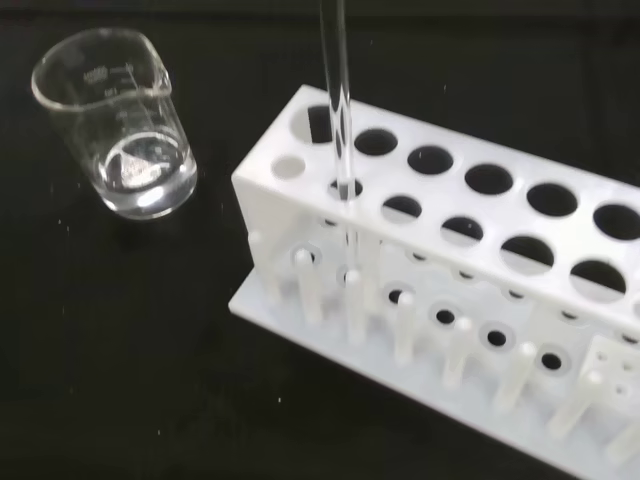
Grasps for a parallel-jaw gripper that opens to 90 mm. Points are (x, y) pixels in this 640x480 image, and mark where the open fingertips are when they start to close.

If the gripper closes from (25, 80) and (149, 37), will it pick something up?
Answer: No

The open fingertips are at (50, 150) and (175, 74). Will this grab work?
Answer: Yes

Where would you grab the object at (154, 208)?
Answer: [[37, 137], [185, 78]]

